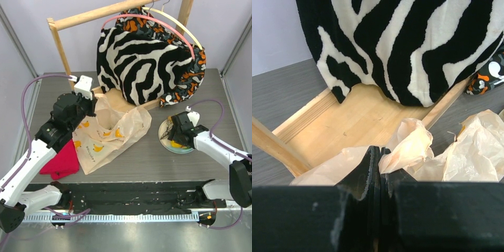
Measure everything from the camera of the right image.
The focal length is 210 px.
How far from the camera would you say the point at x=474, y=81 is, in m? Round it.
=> 0.46 meters.
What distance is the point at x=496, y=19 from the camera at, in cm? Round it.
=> 30 centimeters.
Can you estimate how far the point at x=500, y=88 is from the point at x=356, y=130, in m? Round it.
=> 0.39 meters.
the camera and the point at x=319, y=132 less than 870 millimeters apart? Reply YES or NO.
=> YES.
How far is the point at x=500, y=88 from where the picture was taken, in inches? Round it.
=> 21 inches.
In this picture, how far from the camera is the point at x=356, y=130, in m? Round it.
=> 0.49 meters.
